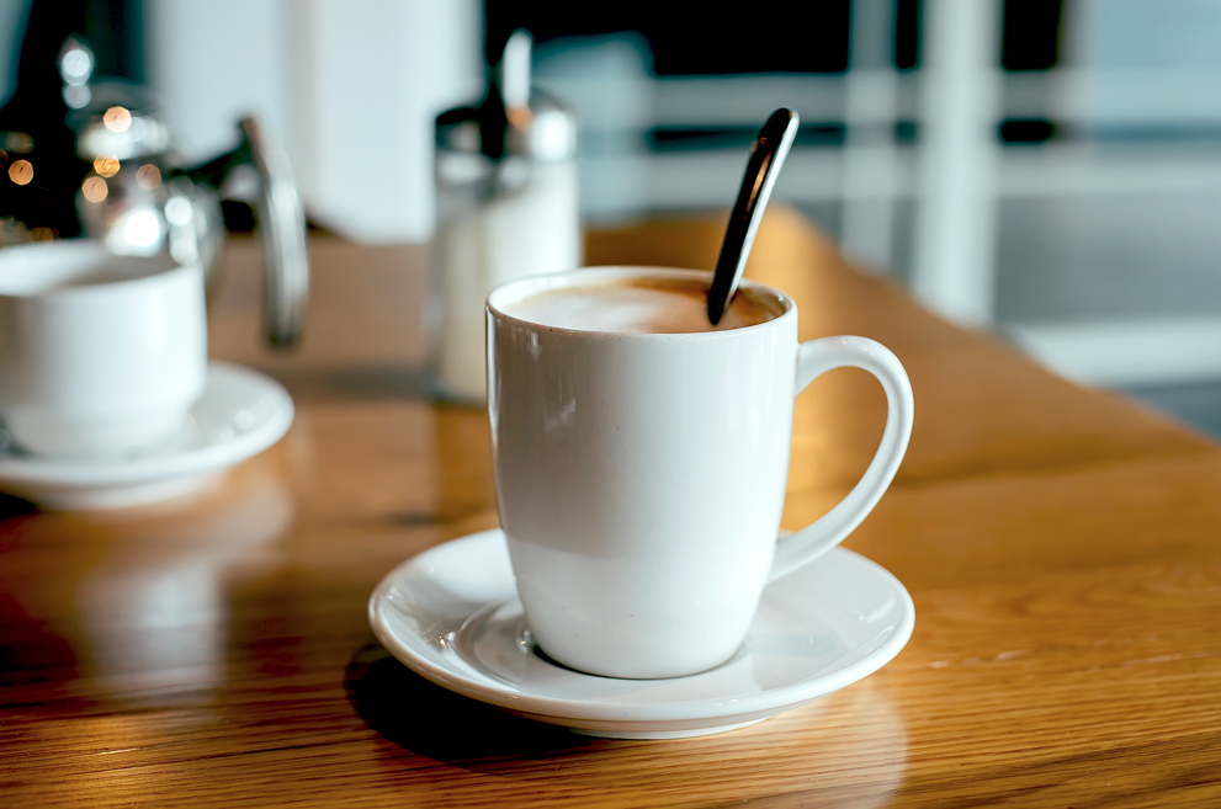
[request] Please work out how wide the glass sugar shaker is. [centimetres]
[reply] 6.2 cm.
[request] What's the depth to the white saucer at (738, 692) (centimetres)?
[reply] 50.9 cm.
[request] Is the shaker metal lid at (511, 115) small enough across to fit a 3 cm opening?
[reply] No.
